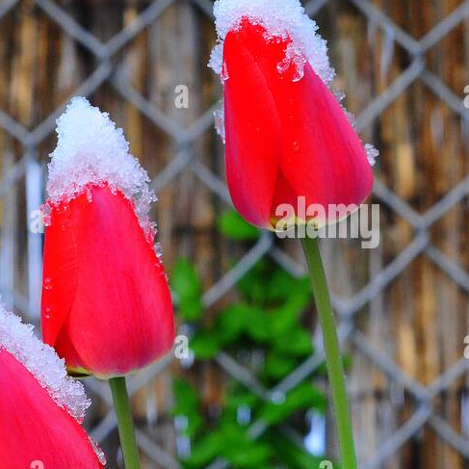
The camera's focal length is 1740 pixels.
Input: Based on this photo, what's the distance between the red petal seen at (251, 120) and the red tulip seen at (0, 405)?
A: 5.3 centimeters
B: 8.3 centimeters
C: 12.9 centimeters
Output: B
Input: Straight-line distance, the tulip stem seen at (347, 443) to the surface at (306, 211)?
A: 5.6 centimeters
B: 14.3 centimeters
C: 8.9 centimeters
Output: A
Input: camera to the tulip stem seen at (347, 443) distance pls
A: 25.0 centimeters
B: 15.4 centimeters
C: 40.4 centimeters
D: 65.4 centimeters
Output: C
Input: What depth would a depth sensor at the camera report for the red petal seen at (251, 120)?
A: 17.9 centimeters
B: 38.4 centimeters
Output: B
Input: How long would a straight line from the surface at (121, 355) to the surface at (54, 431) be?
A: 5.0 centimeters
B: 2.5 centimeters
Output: B
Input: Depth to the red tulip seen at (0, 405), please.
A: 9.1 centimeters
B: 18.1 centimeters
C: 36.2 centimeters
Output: C
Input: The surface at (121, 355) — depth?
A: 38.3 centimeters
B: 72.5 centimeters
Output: A
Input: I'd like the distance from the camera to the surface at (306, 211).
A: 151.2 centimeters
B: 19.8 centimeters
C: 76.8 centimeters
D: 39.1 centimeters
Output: D
